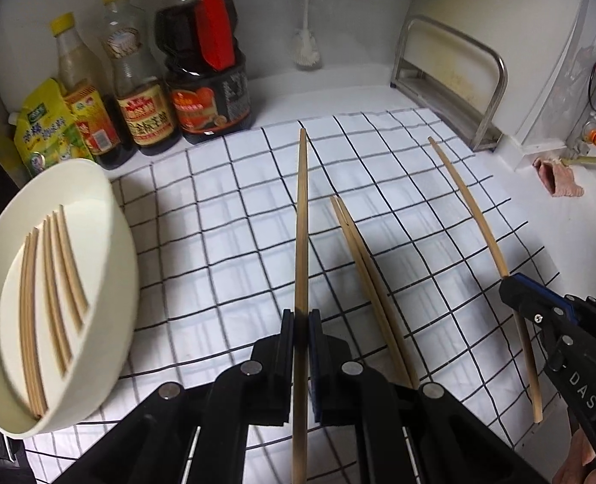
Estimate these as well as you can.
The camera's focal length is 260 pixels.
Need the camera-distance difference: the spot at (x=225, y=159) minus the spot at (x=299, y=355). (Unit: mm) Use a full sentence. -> How much farther the spot at (x=225, y=159) is than the spot at (x=299, y=355) from the camera: 166 mm.
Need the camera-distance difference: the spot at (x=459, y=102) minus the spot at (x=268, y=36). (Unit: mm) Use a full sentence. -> How much farther the spot at (x=459, y=102) is than the spot at (x=268, y=36) from the camera: 65 mm.
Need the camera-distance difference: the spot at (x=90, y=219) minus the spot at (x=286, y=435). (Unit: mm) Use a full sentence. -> How much farther the spot at (x=90, y=219) is than the spot at (x=286, y=435) from the camera: 73 mm.
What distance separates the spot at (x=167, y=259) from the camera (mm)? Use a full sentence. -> Relative to the camera, the spot at (x=167, y=259) sits at a depth of 226 mm.
